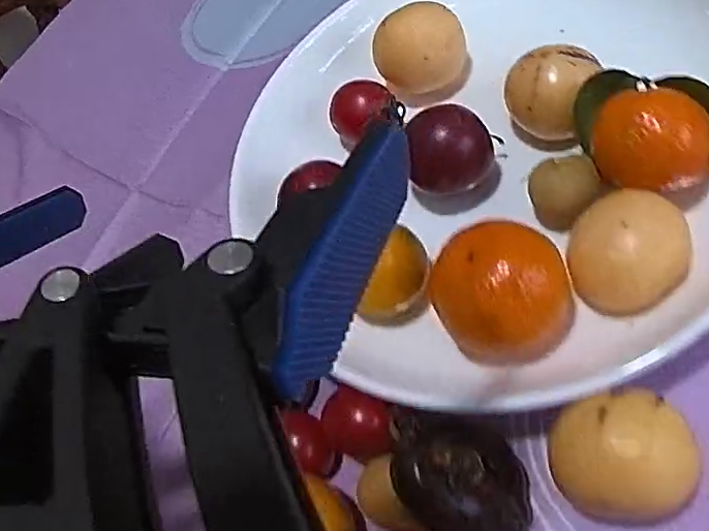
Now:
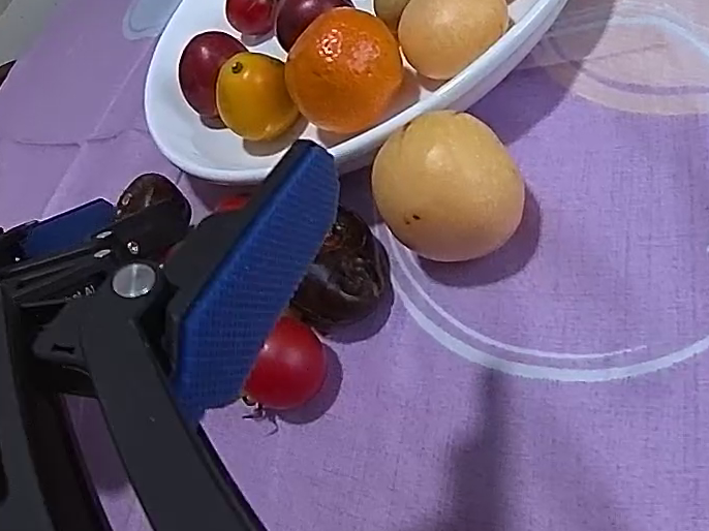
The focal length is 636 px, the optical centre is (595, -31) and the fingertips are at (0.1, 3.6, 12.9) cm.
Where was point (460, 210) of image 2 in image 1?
[641, 492]
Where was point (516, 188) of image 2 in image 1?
[695, 467]
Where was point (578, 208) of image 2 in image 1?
out of view
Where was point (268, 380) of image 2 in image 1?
out of view
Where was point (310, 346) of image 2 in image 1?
out of view
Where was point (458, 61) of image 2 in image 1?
[635, 298]
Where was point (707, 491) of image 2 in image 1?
out of view
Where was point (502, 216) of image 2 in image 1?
[678, 493]
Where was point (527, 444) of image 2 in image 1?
out of view
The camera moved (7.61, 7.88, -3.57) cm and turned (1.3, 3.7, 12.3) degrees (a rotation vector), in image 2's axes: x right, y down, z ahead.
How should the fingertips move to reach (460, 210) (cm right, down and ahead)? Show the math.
Same point in image 1: (641, 492)
Lens distortion: too large to triangulate
Depth by eye ≈ 16.5 cm
Right of the camera ≈ -3.8 cm
Down from the camera ≈ 6.7 cm
Offset = (right, down, depth) − fingertips = (-3.8, 6.7, 16.5) − (0.1, 3.6, 12.9) = (-3.9, 3.1, 3.6) cm
Would closing now pinch that exact spot? no
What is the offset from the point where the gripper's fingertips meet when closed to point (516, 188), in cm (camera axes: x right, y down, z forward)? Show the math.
Same point in image 1: (695, 467)
Lens distortion: too large to triangulate
Depth by eye ≈ 17.7 cm
Right of the camera ≈ -2.3 cm
Down from the camera ≈ 6.4 cm
Offset = (right, down, depth) − fingertips = (-2.3, 6.4, 17.7) − (0.1, 3.6, 12.9) = (-2.4, 2.8, 4.8) cm
Would closing now pinch that exact spot? no
